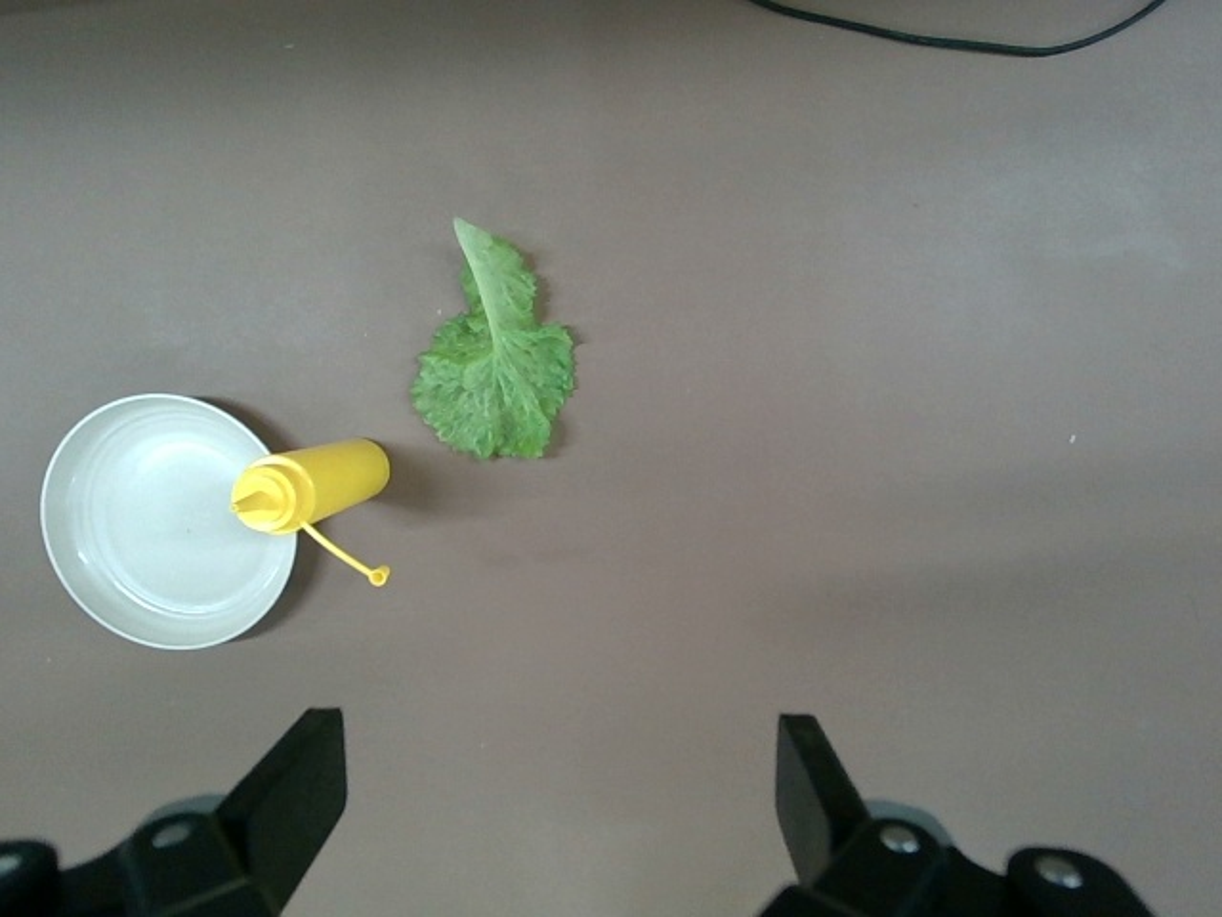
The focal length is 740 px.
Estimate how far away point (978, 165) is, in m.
0.521
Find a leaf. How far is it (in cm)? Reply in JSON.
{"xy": [493, 383], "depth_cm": 54.2}
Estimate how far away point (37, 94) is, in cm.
54.3
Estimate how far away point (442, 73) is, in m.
0.528
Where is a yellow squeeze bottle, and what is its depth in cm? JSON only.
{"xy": [287, 491], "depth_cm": 41.8}
